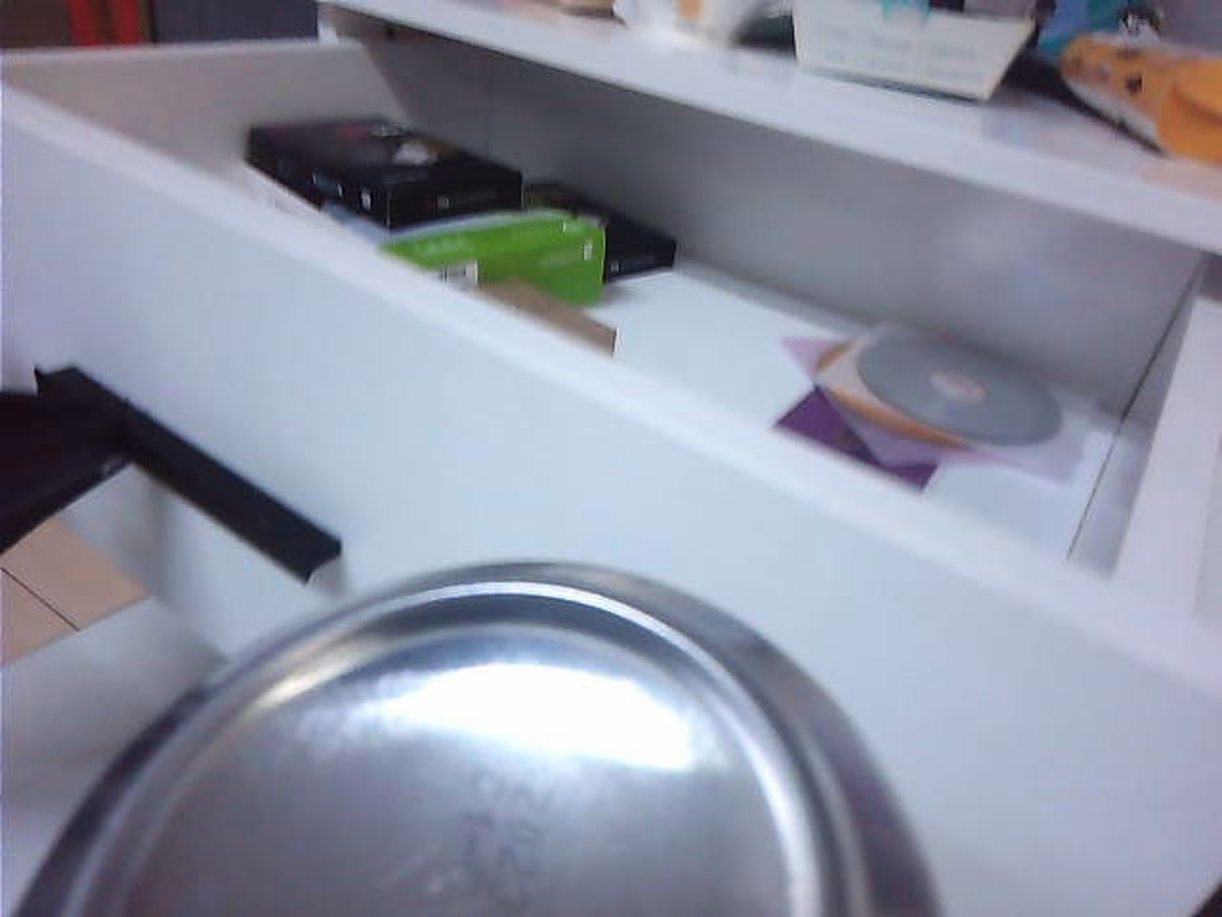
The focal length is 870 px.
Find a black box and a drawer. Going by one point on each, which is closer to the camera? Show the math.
Black box: at (396, 176), depth ~ 48.1 cm
Drawer: at (210, 306), depth ~ 26.8 cm
Compare the depths: 26.8 < 48.1
Closer: drawer
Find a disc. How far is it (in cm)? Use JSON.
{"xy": [965, 392], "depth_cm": 48.6}
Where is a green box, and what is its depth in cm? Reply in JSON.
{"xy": [554, 249], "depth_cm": 50.9}
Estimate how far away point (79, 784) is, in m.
0.41
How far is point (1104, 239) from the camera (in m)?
0.47
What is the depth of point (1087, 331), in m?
0.49
